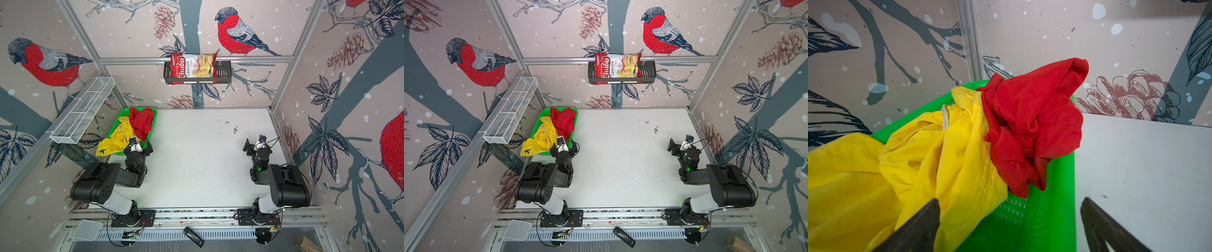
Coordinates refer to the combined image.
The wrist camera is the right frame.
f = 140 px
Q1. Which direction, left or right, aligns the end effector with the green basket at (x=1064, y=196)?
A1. right

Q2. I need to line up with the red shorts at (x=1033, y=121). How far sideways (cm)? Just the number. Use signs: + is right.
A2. 3.1

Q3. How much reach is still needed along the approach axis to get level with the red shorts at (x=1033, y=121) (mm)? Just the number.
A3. 90

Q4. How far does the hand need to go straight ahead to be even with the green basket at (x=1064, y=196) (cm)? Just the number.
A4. 1.9

